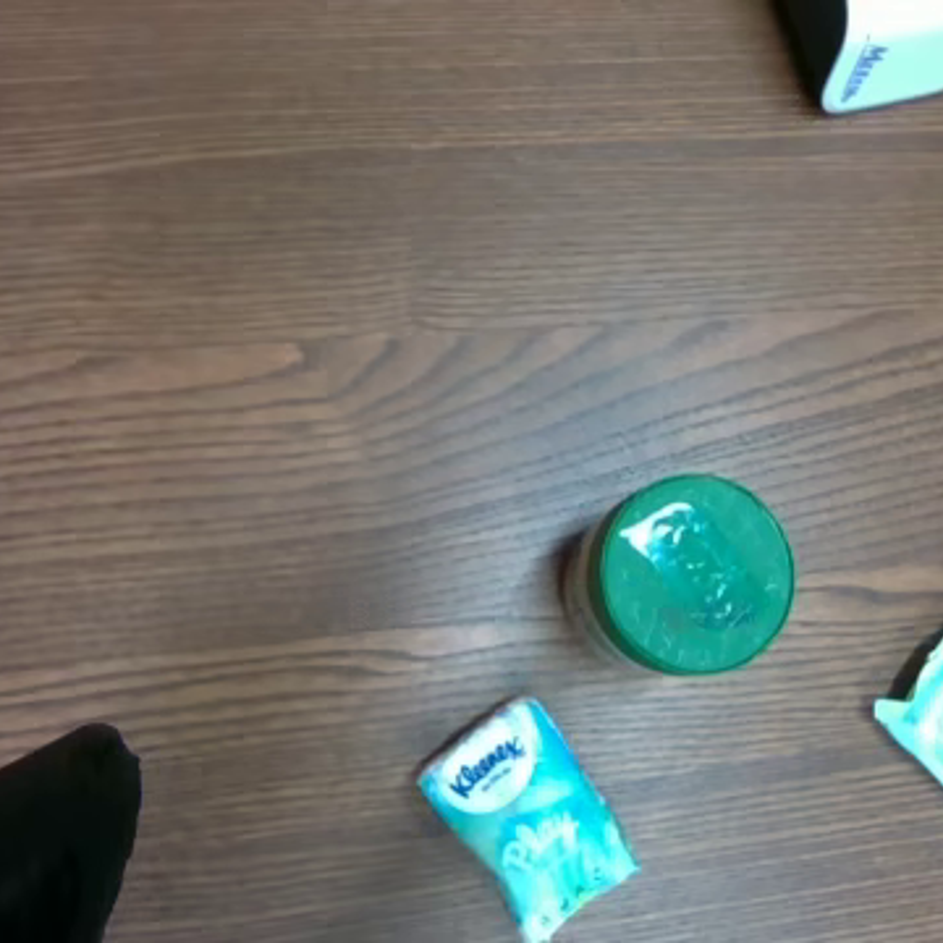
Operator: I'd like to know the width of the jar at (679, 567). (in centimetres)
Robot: 6.9 cm wide.
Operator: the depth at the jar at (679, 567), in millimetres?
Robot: The camera is 270 mm from the jar at (679, 567).
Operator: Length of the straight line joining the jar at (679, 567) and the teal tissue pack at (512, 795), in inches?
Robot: Estimated: 4.2 in.
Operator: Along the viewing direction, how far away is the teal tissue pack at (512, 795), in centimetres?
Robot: 30.2 cm.
